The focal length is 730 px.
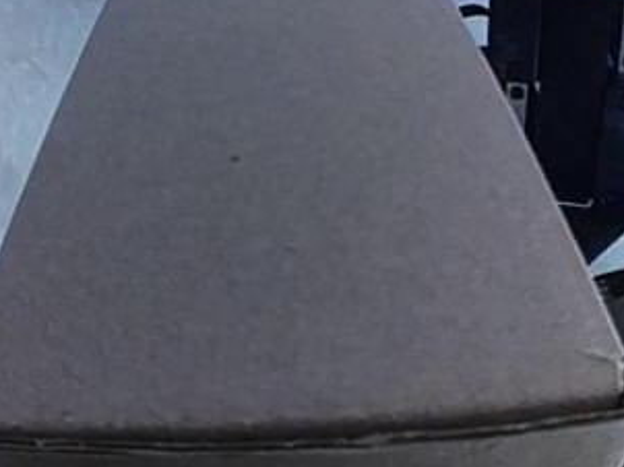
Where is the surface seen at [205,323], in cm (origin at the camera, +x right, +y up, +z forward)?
(-0.9, -0.8, 6.2)

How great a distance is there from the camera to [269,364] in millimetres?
58

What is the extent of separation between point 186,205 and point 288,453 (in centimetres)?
2.9

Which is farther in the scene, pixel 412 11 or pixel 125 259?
pixel 412 11

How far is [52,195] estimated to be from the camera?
0.075 metres

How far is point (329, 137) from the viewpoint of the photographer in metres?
0.080

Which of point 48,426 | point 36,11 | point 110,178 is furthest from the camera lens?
point 36,11

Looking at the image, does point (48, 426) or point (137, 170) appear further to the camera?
point (137, 170)

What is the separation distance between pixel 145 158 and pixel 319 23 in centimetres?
3.7

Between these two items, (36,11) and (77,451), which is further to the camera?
(36,11)

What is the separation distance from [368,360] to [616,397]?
0.82 inches

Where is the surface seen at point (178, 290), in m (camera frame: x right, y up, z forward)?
(-0.012, -0.005, 0.065)

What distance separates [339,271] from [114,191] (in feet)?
0.086

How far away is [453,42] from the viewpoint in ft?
0.313

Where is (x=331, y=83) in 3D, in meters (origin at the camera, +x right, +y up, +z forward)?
(0.002, 0.018, 0.088)

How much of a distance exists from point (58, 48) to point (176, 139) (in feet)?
1.497

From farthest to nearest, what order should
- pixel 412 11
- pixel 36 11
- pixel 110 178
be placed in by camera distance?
pixel 36 11 > pixel 412 11 > pixel 110 178

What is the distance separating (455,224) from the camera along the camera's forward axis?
0.228ft

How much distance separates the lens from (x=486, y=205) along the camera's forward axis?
7.1 cm

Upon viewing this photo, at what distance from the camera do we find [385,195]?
0.073m

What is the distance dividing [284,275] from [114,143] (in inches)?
1.16

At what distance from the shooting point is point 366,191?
0.242 ft

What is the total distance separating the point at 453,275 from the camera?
64 millimetres
